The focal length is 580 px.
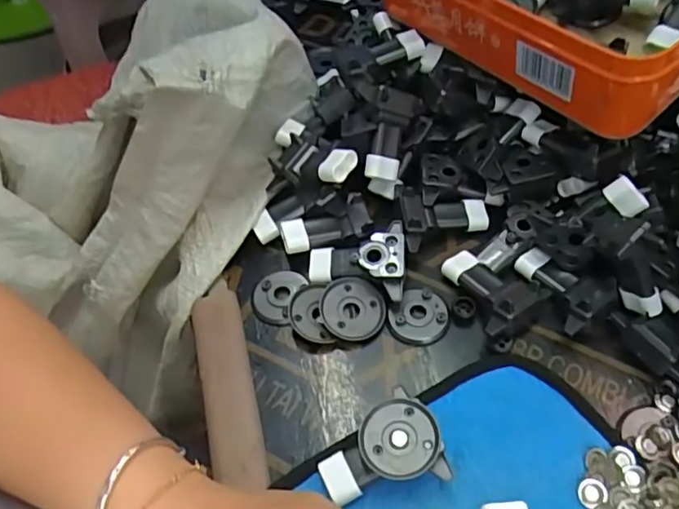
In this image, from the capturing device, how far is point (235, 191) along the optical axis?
0.447m

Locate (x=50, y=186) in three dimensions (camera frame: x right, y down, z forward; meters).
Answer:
(-0.355, -0.084, 0.741)

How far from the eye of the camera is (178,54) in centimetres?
36.8

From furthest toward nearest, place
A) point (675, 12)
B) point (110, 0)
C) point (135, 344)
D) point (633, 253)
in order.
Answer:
point (110, 0)
point (135, 344)
point (675, 12)
point (633, 253)

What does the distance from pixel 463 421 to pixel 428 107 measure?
0.728 feet

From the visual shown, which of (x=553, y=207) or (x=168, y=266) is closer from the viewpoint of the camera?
(x=553, y=207)

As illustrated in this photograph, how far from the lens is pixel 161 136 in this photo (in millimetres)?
371

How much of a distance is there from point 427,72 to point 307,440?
0.285 metres

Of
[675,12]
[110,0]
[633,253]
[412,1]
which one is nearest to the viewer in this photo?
[633,253]

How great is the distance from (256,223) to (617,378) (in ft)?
0.855

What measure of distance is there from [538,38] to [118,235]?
32.0cm

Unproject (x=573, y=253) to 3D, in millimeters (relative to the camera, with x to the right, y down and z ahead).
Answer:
(153, -1, 368)

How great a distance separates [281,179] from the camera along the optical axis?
42.2 cm

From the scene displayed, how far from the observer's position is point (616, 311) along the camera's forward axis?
0.358 metres

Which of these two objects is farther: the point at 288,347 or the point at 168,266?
the point at 168,266

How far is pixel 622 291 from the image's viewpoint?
1.152ft

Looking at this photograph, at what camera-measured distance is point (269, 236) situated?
1.374 feet

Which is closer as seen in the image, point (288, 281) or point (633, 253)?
point (633, 253)

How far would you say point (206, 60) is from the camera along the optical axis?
1.211 feet

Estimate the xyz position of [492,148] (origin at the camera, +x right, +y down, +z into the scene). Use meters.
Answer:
(0.111, -0.077, 0.410)

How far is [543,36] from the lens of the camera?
33.3 centimetres

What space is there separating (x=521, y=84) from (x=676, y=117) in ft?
0.364

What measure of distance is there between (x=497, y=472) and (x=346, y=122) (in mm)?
256
